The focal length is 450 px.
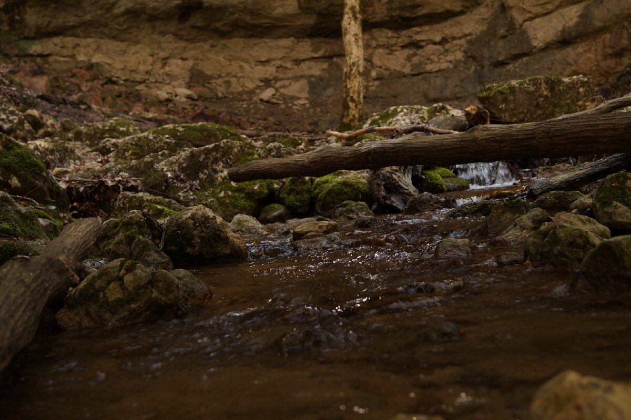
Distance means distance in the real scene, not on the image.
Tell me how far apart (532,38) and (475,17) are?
212 cm

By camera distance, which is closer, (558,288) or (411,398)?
(411,398)

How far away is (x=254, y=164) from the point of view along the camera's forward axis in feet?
16.0

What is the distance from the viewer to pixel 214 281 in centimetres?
329

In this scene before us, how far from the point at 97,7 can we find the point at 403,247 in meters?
15.0

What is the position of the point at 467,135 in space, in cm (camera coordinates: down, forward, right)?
(-63, 377, 128)

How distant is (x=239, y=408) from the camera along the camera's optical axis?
1.35 m

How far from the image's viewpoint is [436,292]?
2.34 m

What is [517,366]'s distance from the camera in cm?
140

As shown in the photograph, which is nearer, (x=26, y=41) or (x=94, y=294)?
(x=94, y=294)

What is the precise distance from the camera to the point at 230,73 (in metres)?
15.6

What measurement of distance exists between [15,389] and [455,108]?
1520cm

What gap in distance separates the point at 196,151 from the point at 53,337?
579cm

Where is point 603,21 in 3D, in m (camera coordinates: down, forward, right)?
(-5.51, 13.04, 8.44)

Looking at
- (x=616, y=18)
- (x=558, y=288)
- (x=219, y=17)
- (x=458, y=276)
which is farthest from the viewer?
(x=219, y=17)

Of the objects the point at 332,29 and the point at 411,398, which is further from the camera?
the point at 332,29

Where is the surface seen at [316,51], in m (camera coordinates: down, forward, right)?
(-5.70, 16.00, 0.03)

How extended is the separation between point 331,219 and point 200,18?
39.7 ft

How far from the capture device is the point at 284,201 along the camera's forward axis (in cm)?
701

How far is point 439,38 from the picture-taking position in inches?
612

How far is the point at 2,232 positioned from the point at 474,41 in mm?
15344

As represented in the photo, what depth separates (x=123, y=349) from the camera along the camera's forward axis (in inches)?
79.6

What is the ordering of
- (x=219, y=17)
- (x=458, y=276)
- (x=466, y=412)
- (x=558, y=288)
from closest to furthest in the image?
(x=466, y=412), (x=558, y=288), (x=458, y=276), (x=219, y=17)
